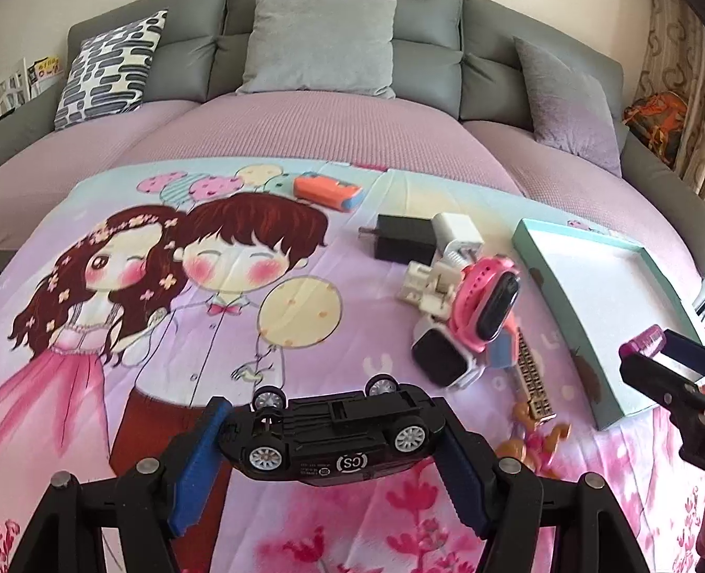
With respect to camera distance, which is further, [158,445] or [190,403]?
[190,403]

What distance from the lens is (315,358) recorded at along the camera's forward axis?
0.21 metres

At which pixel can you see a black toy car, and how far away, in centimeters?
(335,438), 8.7 centimeters

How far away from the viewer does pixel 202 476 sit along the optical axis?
72 millimetres

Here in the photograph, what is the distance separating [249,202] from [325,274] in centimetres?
12.7

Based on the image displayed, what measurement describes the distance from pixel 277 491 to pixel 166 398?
0.300ft

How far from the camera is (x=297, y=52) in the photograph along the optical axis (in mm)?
652

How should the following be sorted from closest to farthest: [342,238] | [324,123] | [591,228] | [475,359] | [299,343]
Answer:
[475,359] → [299,343] → [342,238] → [591,228] → [324,123]

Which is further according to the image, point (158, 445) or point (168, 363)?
point (168, 363)

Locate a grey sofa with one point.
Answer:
[428,51]

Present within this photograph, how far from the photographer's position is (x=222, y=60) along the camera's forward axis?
2.554 ft

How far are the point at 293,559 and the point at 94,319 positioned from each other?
0.23 metres

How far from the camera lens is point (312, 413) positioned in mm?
95

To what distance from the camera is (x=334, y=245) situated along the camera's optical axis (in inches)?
11.19

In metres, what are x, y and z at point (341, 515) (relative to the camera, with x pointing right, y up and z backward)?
(-0.004, -0.120, -0.138)

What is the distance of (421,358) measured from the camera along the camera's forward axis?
8.19 inches

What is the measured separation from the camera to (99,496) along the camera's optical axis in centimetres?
5.0

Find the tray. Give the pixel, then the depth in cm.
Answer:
(583, 257), 33.8 cm

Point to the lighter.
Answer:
(643, 339)

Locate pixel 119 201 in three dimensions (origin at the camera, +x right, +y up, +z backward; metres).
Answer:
(-0.273, 0.111, -0.299)
